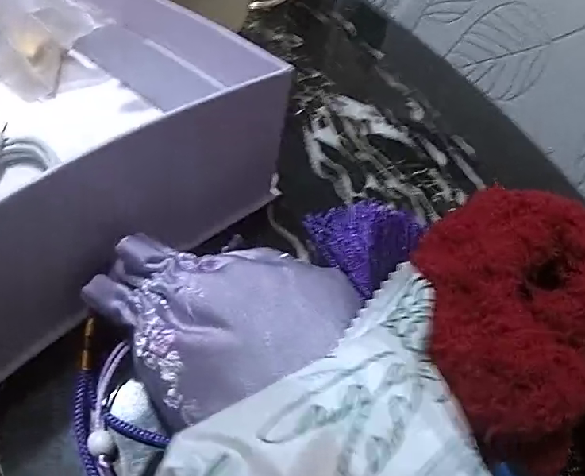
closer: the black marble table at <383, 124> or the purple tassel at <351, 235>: The purple tassel
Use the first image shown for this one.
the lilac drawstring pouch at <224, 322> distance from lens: 0.113 m
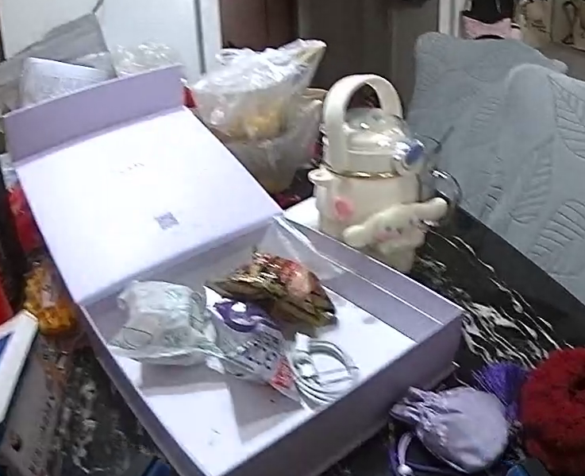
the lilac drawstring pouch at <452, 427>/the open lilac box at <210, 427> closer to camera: The lilac drawstring pouch
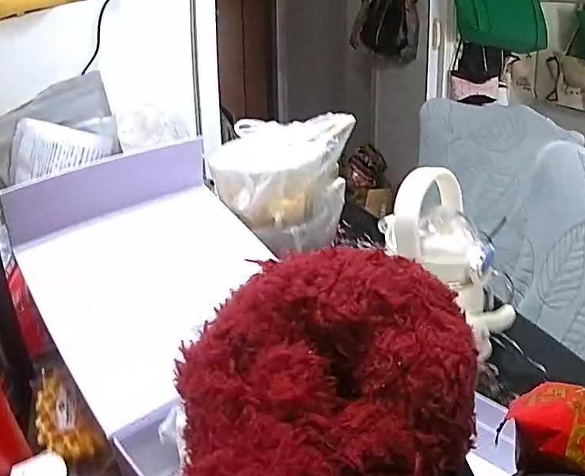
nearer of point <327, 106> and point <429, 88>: Point <429, 88>
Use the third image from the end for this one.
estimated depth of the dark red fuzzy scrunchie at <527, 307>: 0.117 m
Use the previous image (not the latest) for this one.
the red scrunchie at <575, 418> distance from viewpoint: 0.253 m
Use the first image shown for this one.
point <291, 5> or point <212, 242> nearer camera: Point <212, 242>
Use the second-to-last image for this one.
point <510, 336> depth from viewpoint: 0.395 m
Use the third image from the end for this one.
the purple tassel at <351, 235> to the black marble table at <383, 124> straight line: 0.094 m
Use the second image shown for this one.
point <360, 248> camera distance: 0.426 m
